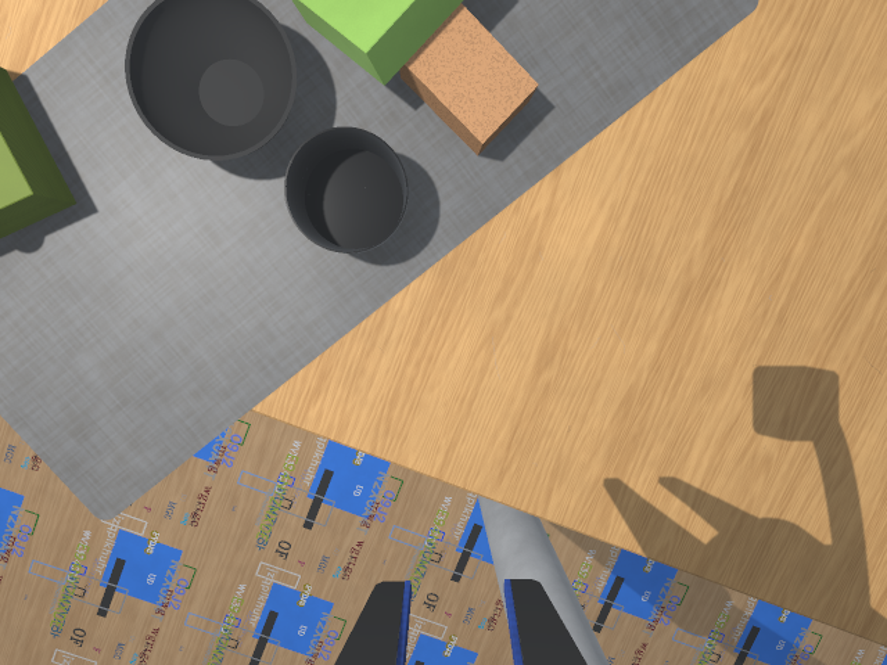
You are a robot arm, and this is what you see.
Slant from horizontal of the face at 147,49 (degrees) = 56
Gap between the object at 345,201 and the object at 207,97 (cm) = 1.5
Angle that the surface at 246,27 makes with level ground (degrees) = 47
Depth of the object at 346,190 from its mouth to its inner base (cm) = 3.0
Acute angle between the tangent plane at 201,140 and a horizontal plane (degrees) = 47
